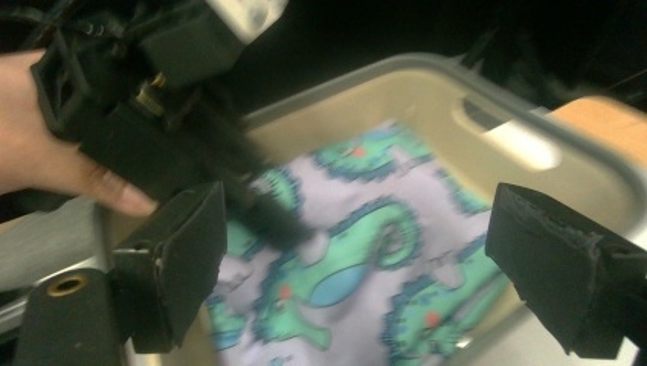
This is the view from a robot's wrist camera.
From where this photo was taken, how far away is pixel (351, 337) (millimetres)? 167 mm
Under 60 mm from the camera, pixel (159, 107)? no
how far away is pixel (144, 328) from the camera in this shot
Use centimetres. 6.4 cm
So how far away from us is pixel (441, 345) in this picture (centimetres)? 16.7 cm
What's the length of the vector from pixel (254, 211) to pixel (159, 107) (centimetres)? 6.5 cm
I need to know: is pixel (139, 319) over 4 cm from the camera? yes
